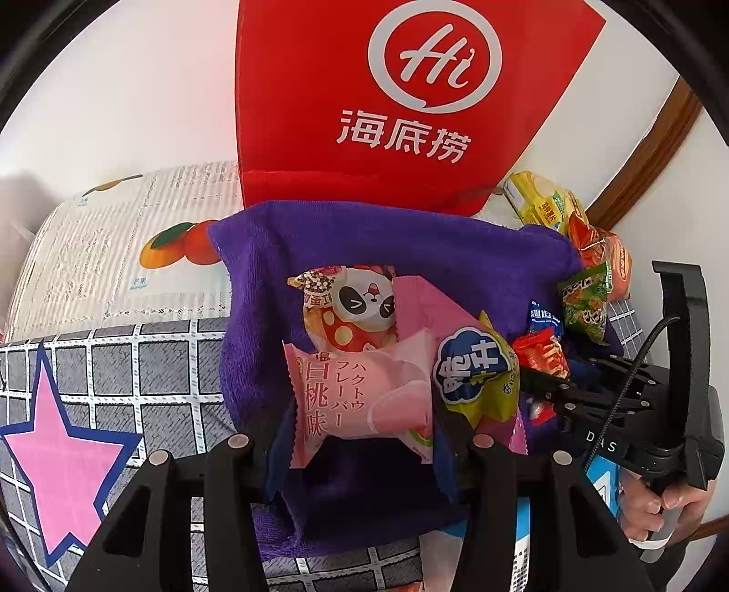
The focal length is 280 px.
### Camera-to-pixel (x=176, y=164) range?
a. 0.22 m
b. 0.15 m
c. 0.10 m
a

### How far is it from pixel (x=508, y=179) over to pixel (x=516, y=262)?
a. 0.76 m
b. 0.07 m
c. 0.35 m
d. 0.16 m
d

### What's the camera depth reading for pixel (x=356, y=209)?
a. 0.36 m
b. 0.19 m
b

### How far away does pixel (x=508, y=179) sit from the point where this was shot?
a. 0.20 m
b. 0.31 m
b

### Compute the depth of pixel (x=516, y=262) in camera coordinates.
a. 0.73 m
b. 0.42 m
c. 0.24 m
c

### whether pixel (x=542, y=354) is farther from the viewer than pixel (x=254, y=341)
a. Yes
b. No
a

